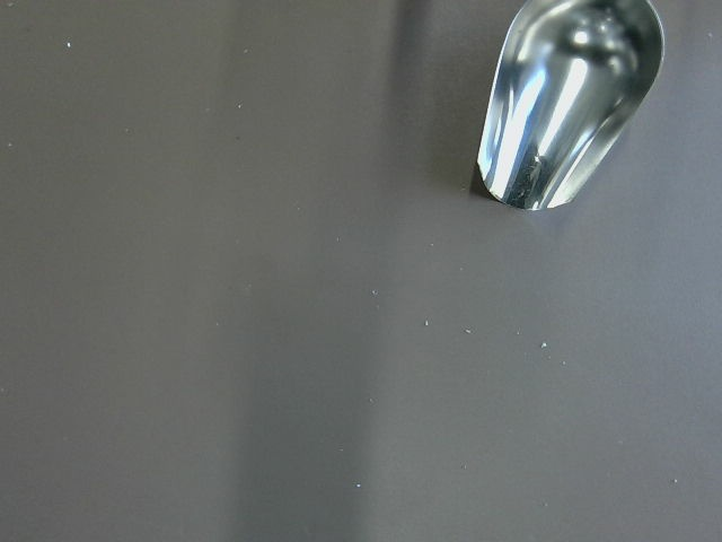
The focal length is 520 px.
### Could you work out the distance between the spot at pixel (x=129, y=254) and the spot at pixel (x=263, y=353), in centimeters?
I'd say 12.4 centimeters.

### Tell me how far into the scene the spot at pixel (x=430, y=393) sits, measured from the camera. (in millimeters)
The depth is 358 millimeters.

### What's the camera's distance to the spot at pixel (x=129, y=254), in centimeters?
38.4 centimeters.

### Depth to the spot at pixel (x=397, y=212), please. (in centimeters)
About 36.8 centimeters from the camera.

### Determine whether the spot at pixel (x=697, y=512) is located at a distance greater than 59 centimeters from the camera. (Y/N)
N

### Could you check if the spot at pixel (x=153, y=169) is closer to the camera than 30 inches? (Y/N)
Y

